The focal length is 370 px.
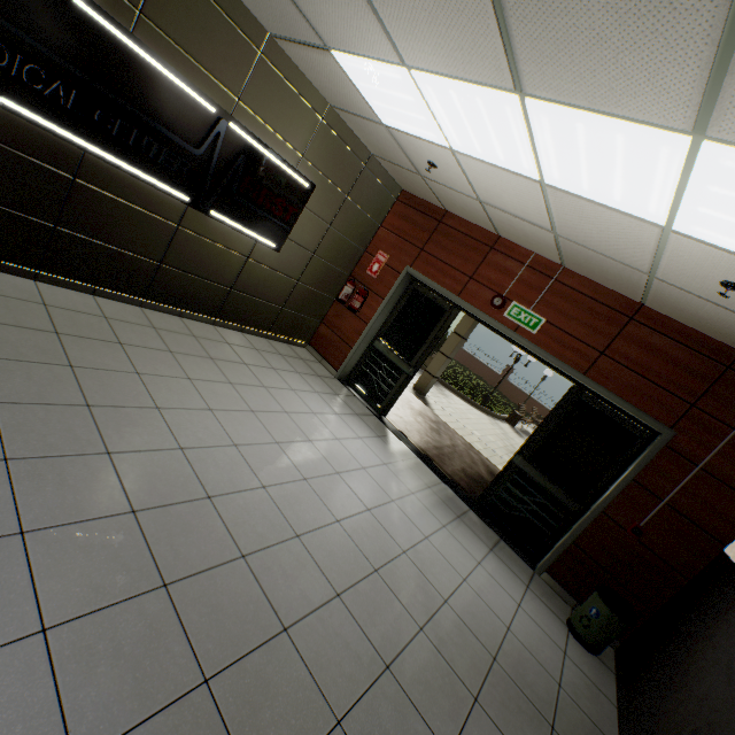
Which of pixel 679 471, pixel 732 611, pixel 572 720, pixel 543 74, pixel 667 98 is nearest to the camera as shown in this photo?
pixel 667 98

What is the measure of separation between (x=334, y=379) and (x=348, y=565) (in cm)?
387

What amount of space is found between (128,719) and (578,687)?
11.4 ft

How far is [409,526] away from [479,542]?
45.1 inches

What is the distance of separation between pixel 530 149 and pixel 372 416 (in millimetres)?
4150

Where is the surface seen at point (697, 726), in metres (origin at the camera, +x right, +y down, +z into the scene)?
(2.25, 2.44, 2.50)

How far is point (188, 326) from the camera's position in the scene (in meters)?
4.83

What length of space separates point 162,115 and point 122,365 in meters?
2.44

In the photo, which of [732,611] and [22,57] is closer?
[22,57]

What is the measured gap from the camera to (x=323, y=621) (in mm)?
2271

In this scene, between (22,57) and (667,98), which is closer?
(667,98)

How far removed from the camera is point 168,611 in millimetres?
1829

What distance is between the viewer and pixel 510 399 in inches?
1091

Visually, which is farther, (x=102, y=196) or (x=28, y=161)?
(x=102, y=196)

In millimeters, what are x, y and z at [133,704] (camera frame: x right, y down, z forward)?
(-937, 1351, 1473)

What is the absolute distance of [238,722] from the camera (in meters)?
1.61

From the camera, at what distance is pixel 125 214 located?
386cm

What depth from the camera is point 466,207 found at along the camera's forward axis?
497 centimetres

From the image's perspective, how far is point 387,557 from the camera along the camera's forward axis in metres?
3.15

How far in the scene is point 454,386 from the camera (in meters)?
17.0

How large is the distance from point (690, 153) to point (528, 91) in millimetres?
937

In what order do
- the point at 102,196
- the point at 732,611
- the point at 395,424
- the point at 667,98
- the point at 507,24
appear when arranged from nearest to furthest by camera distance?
the point at 667,98 < the point at 507,24 < the point at 732,611 < the point at 102,196 < the point at 395,424

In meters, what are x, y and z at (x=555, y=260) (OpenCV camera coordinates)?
(2.41, -1.38, 4.72)
